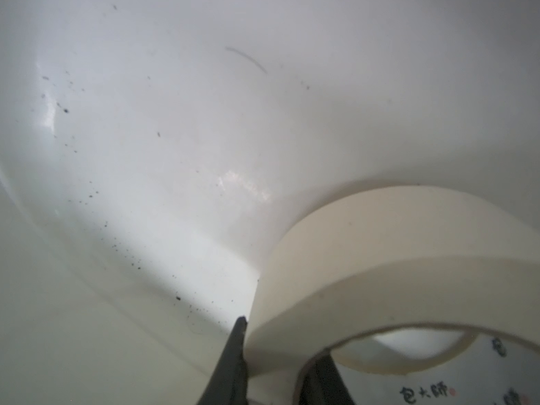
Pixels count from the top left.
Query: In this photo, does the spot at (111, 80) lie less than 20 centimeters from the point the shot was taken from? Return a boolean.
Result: True
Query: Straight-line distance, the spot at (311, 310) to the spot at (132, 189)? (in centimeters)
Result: 10.0 centimeters
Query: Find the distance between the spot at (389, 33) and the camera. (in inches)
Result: 2.7 inches
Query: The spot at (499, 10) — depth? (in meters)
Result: 0.063 meters
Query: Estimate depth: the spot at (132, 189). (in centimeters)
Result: 11.4 centimeters
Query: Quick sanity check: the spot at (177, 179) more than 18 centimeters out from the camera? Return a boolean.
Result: False
